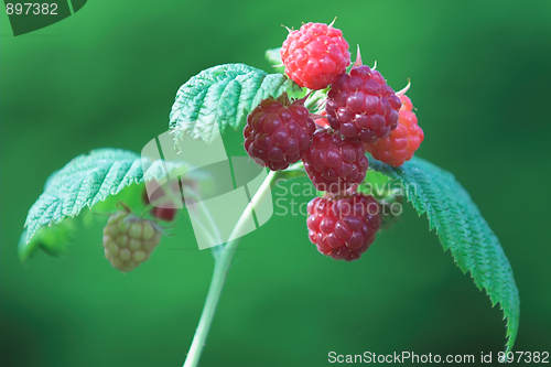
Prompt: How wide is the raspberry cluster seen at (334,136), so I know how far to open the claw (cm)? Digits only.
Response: 4

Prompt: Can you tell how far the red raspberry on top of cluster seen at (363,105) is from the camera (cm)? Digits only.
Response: 15

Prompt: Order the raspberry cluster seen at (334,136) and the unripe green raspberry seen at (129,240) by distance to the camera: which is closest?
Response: raspberry cluster

